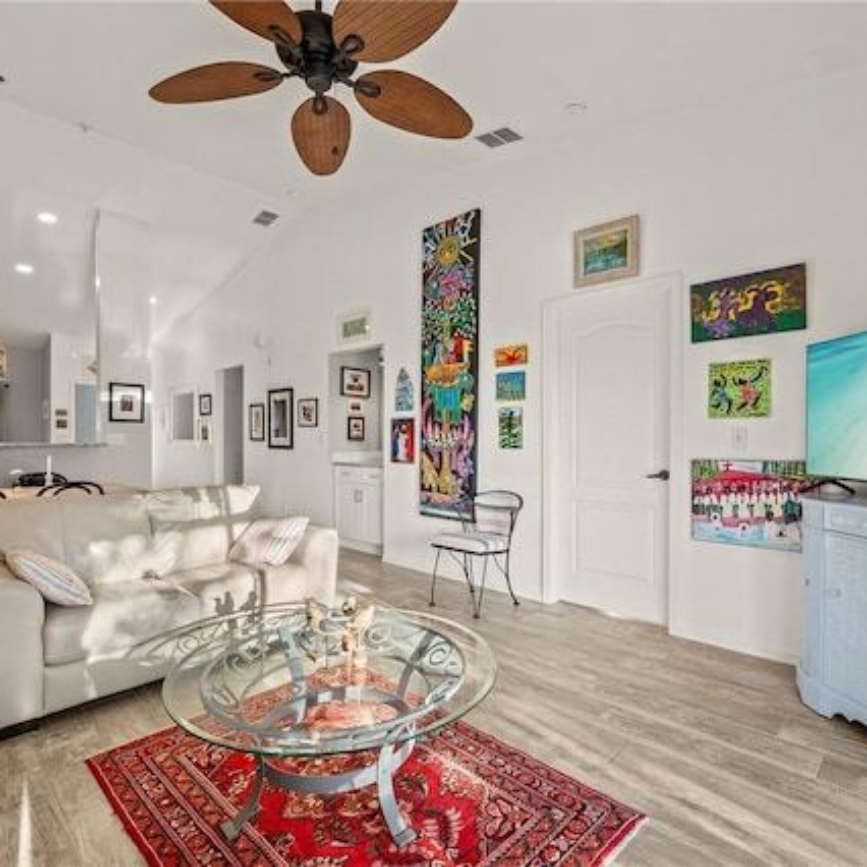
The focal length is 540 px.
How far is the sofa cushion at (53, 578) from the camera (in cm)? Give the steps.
Edges: (13, 549), (86, 607)
Actual size ≈ 38.9 cm
Apparent size = √((86 - 13)² + (607 - 549)²) = 93 px
Distance = focal length · actual size / apparent size = 540 · 38.9 / 93 = 225.9 cm
